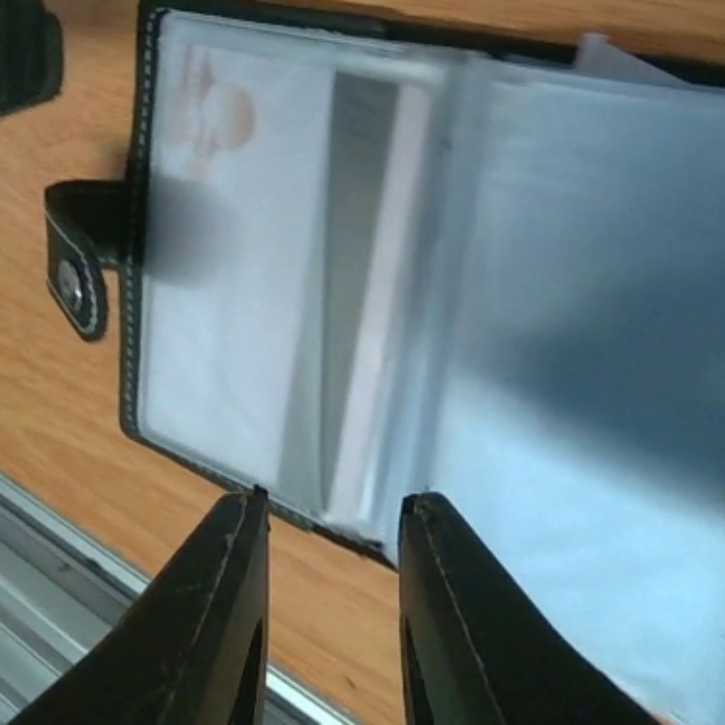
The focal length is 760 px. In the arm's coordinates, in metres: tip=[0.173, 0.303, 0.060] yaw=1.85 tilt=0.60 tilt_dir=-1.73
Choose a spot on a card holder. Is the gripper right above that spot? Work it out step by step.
Card holder: pixel (627, 309)
Spot straight below the gripper: (462, 419)
Offset right in the picture ~ 0.025 m
Offset up in the picture ~ 0.023 m
Picture right, in the arm's axes = (cos(yaw), sin(yaw)) = (cos(1.85), sin(1.85)) = (-0.276, 0.961)
Picture up, in the arm's axes = (-sin(yaw), cos(yaw)) = (-0.961, -0.276)
Move = offset right * picture right + offset up * picture up = 0.025 * (-0.276, 0.961) + 0.023 * (-0.961, -0.276) = (-0.029, 0.018) m
Target = tip + move = (0.173, 0.303) + (-0.029, 0.018) = (0.144, 0.321) m
Distance to move = sqrt((-0.029)**2 + 0.018**2) = 0.034 m
Lined up (within 0.02 m)? 0.034 >= 0.02, so no
